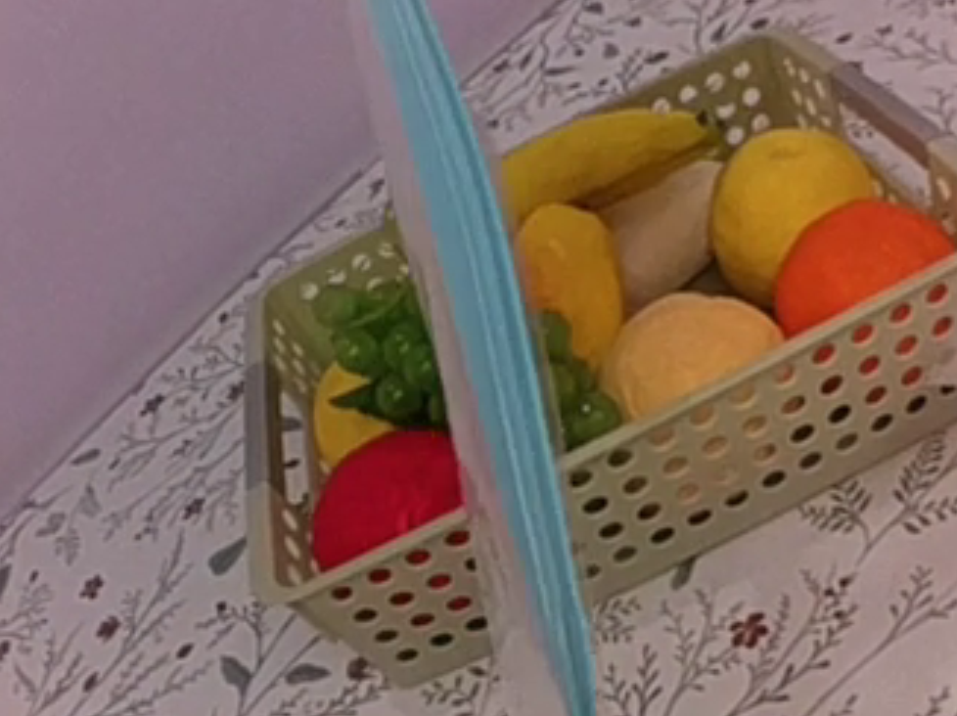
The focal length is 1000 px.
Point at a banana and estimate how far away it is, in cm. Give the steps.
Pixel: (597, 156)
Edge pixels: (587, 116), (615, 199)
Span in the image = sqrt((615 - 587)**2 + (199 - 116)**2) = 88 px
Real span ~ 3.7 cm
Depth = focal length * real span / span in the image = 1000 * 3.7 / 88 = 42.0 cm
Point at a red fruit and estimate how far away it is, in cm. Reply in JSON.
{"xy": [388, 497], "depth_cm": 34.9}
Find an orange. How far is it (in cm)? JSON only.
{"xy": [858, 256], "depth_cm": 32.6}
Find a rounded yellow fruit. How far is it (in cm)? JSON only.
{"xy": [791, 201], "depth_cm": 37.7}
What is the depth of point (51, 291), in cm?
63.1
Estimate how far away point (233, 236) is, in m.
0.707
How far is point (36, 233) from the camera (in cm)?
61.4
